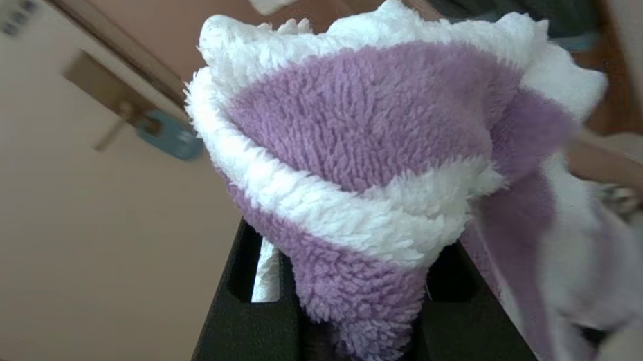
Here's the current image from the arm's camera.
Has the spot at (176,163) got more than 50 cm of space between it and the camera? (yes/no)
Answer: yes
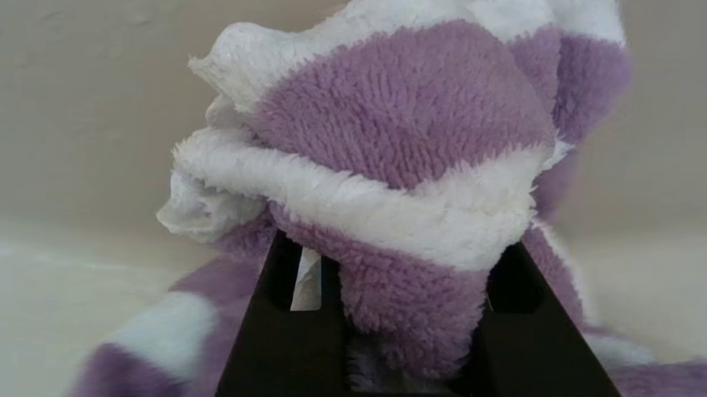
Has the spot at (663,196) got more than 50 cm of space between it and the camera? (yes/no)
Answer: no
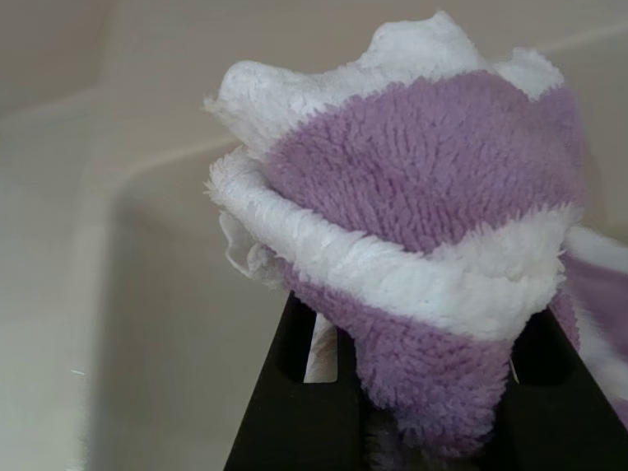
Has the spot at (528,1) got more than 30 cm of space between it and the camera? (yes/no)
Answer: no
